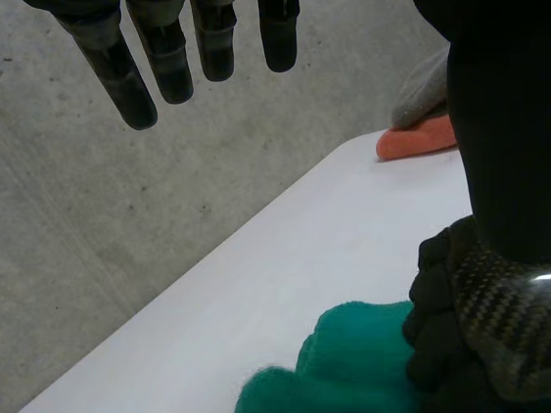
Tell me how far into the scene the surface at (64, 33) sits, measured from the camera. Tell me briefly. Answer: Estimated at 61.8 cm.
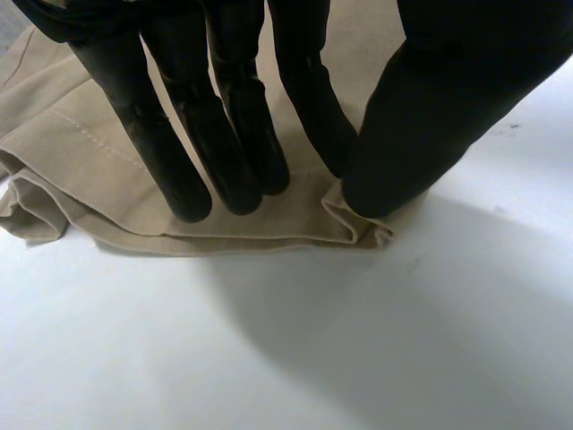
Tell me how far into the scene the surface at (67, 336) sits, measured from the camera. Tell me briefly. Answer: Estimated at 14.7 cm.
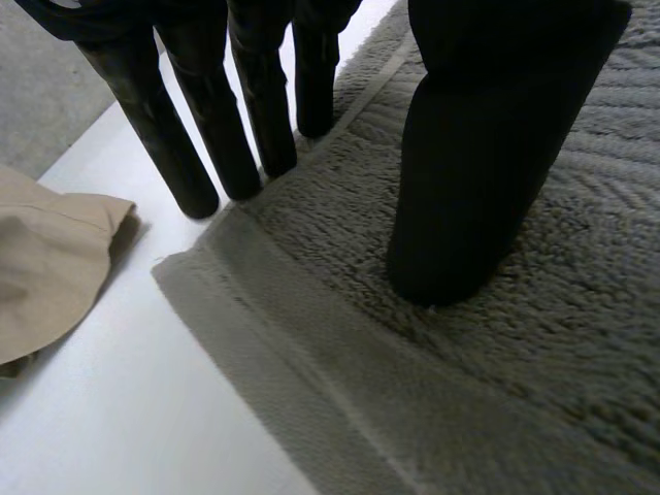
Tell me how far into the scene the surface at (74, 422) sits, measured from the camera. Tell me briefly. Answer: Estimated at 15.1 cm.
